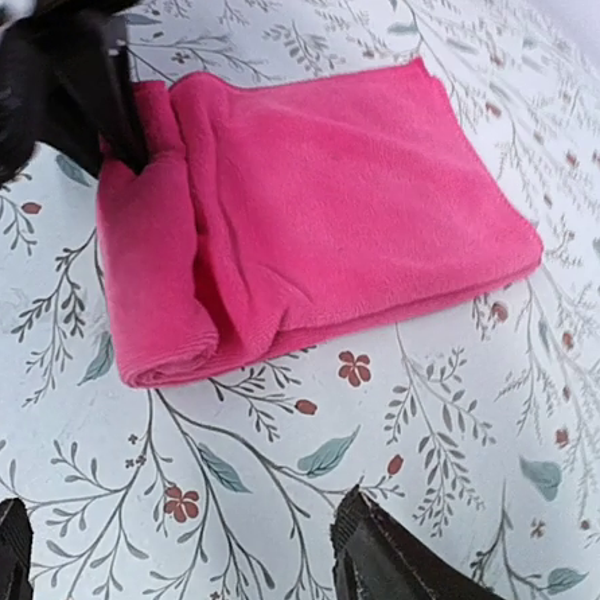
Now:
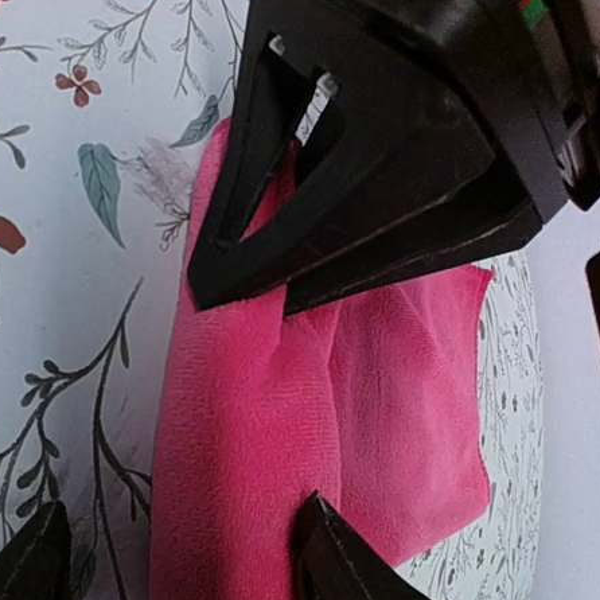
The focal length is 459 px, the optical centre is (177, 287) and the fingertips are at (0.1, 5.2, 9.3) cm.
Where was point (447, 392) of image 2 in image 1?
[408, 161]
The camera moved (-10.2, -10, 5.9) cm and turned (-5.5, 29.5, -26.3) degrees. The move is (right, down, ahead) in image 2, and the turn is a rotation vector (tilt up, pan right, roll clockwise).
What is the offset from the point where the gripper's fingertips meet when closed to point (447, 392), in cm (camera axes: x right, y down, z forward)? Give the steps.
Match in image 1: (408, 161)
Lens distortion: large, but it mostly cancels out here
Corrected for the turn = (408, 161) rotated by (5.5, -29.5, 26.3) degrees = (201, 186)
Disparity in x = 201 − 447 = -246 px
Pixels from centre = 201 − 177 = 24 px
Depth = (focal length × move right − pixels from centre × move ahead) / disparity = (459 × (-10.2) − 24 × 5.9) / (-246) = (-4681.8 − 141.6) / (-246) = -4823.4 / (-246) = 19.6 cm
Right of the camera ≈ 13.4 cm
Down from the camera ≈ 5.2 cm
From the fingertips = (right, down, depth) − fingertips = (13.4, 5.2, 19.6) − (0.1, 5.2, 9.3) = (13.3, 0.0, 10.3) cm
Is that point where the fingertips would close? no
